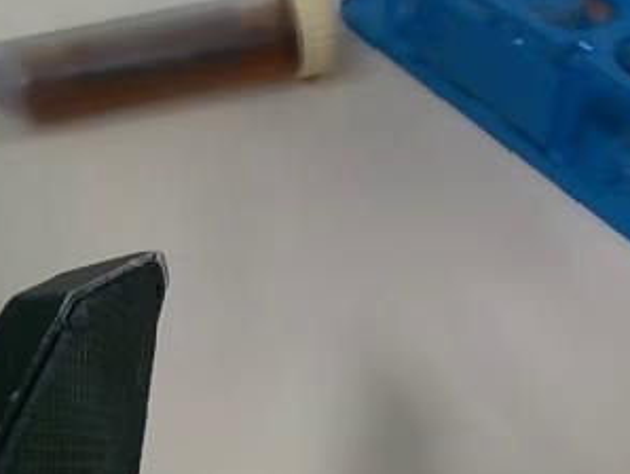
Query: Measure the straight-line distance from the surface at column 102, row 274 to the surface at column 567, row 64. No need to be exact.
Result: 0.17 m.
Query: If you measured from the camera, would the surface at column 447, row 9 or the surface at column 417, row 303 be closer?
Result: The surface at column 417, row 303.
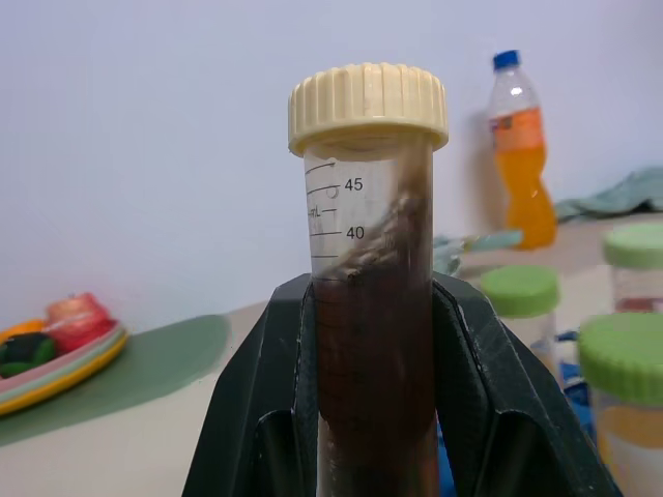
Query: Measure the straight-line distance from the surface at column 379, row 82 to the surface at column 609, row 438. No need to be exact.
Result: 0.14 m.
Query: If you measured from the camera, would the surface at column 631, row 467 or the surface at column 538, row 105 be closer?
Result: The surface at column 631, row 467.
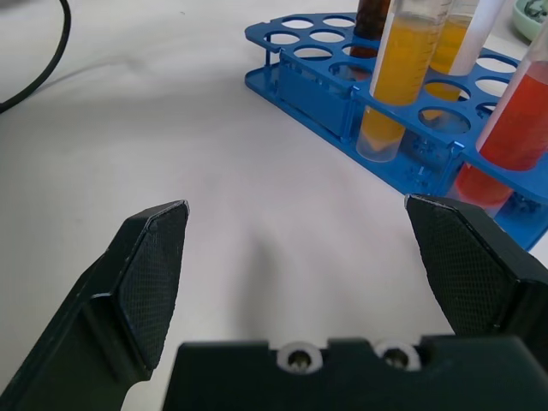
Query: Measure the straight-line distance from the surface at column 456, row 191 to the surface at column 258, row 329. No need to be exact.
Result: 0.12 m.
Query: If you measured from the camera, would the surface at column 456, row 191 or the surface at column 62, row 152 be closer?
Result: The surface at column 456, row 191.
